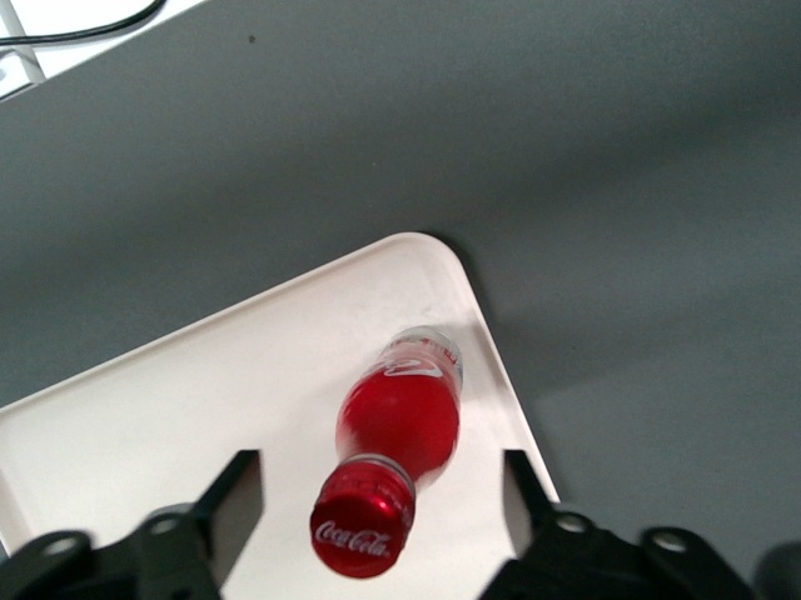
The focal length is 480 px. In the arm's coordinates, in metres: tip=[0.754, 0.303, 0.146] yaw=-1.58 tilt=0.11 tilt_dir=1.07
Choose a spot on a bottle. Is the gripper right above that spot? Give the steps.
Bottle: at (397, 418)
Going straight down, the gripper lands at: (375, 466)
Error right in the image: about 0.004 m
Error up in the image: about 0.008 m
Image right, in the arm's axes = (cos(yaw), sin(yaw)) = (cos(-1.58), sin(-1.58)) = (-0.009, -1.000)
Image up, in the arm's axes = (-sin(yaw), cos(yaw)) = (1.000, -0.009)
Move = error right * image right + error up * image up = 0.004 * (-0.009, -1.000) + 0.008 * (1.000, -0.009) = (0.008, -0.004) m
Goal = tip + move = (0.754, 0.303) + (0.008, -0.004) = (0.762, 0.299) m
Distance to move = sqrt(0.008^2 + (-0.004)^2) = 0.009 m
Lined up (within 0.02 m)? 0.009 < 0.02, so yes
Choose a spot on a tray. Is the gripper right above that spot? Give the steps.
Tray: at (189, 400)
Going straight down, the gripper lands at: (375, 466)
Error right in the image: about -0.151 m
Error up in the image: about -0.022 m (as if seen from straight overhead; perspective puts the point's pixel above the landing spot)
Image right, in the arm's axes = (cos(yaw), sin(yaw)) = (cos(-1.58), sin(-1.58)) = (-0.009, -1.000)
Image up, in the arm's axes = (-sin(yaw), cos(yaw)) = (1.000, -0.009)
Move = error right * image right + error up * image up = -0.151 * (-0.009, -1.000) + (-0.022) * (1.000, -0.009) = (-0.021, 0.151) m
Goal = tip + move = (0.754, 0.303) + (-0.021, 0.151) = (0.733, 0.454) m
Distance to move = sqrt((-0.021)^2 + 0.151^2) = 0.152 m
Lined up (within 0.02 m)? 0.152 >= 0.02, so no
